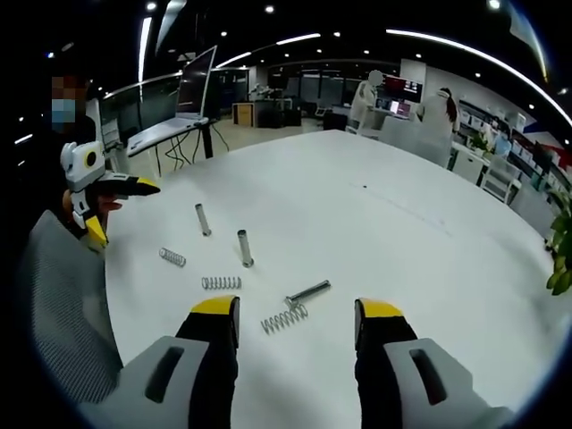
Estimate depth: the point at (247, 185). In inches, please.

17

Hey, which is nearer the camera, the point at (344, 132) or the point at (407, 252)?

point at (407, 252)

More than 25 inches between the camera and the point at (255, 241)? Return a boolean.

False

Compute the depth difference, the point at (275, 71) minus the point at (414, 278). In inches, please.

184

